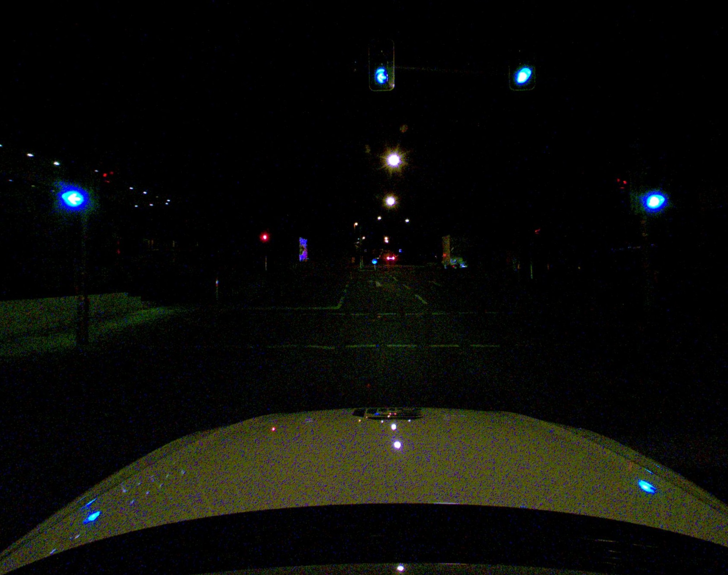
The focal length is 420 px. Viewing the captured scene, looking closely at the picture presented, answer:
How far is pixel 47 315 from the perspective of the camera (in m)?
8.74

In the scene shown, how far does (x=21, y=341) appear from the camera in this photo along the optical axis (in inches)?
303

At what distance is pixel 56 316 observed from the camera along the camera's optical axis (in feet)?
29.3

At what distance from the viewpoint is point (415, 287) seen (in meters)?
19.3

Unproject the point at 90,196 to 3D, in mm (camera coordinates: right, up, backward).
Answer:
(-4894, 1623, -7706)

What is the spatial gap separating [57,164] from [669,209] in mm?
31863

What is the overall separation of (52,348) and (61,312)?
90.7 inches

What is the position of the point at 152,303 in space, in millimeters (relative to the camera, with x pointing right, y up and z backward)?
(-5889, -426, -12214)

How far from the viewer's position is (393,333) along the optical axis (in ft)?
26.9

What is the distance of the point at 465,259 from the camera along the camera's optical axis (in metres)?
30.9

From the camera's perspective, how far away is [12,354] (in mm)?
6766

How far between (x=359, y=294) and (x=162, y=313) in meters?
7.43

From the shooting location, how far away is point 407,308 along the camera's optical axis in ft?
39.9

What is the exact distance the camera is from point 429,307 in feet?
39.9

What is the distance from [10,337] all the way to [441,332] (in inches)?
308

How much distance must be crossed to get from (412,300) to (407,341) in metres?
6.63

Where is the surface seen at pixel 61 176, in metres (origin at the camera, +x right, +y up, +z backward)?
(-6.12, 2.23, -8.69)

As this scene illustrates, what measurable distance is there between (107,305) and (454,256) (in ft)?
80.0
